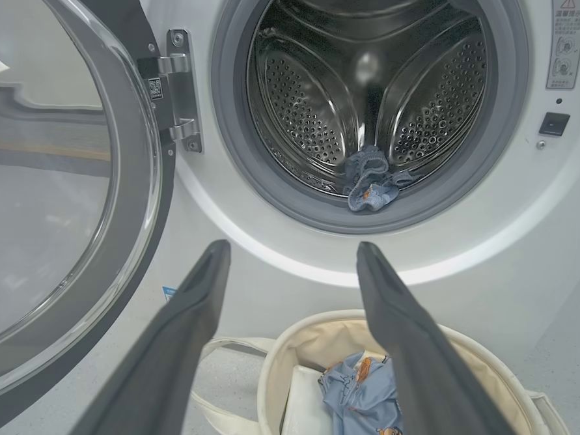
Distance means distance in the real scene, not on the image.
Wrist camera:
line length point 254,287 to point 377,419: 27.4 cm
depth to point 347,68: 73.6 cm
camera proximity point 331,159 vs point 254,287: point 254,287
